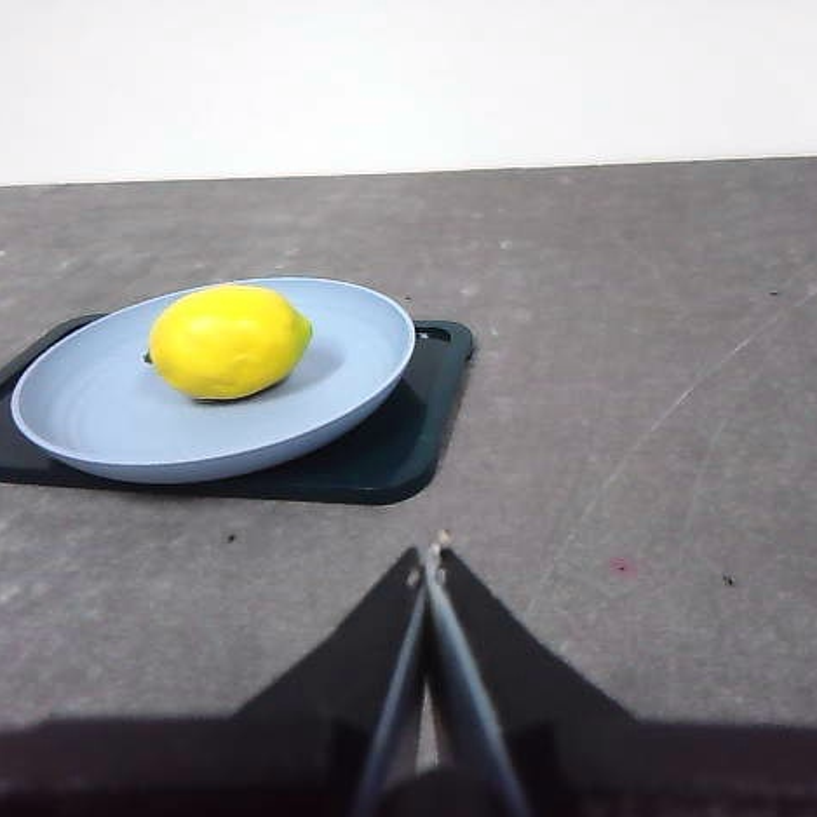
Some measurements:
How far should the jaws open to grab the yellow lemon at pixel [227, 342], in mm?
roughly 79 millimeters

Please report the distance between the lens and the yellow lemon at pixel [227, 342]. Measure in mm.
roughly 385 millimeters

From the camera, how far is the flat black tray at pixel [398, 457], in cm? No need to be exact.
roughly 37 centimeters

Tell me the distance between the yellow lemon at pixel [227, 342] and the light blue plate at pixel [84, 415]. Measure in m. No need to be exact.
roughly 0.09 meters

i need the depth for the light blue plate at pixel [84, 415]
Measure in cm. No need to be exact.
roughly 41 centimeters

